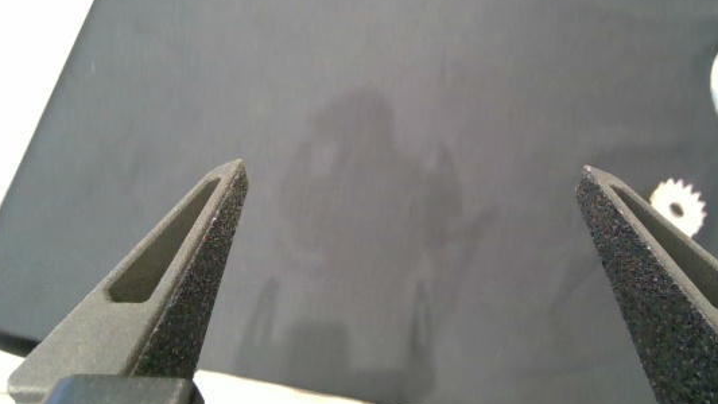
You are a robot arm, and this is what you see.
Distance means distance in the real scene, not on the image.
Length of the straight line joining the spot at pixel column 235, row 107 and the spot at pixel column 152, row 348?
11.1 in.

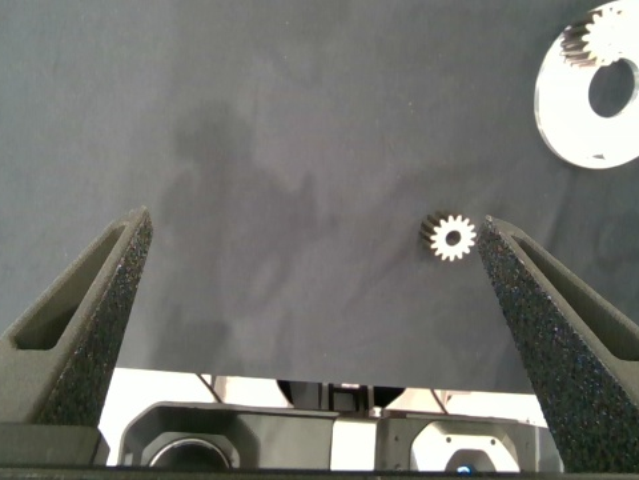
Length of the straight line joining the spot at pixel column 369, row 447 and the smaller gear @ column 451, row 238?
10.8 in.

